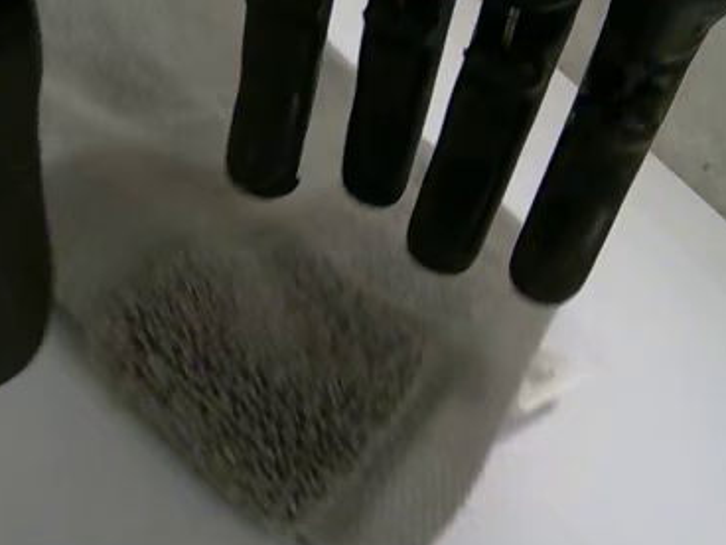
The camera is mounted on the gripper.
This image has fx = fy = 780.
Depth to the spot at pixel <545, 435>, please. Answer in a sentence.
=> The spot at pixel <545, 435> is at a depth of 12.8 inches.
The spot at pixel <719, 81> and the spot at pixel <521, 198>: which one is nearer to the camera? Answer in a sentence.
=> Measured from the camera, the closer of the spot at pixel <719, 81> and the spot at pixel <521, 198> is the spot at pixel <521, 198>.
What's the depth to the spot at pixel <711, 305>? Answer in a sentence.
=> In this image, the depth of the spot at pixel <711, 305> is roughly 19.5 inches.
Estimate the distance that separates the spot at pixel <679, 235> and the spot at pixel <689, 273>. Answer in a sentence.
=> The spot at pixel <689, 273> lies at a distance from the spot at pixel <679, 235> of about 1.6 inches.
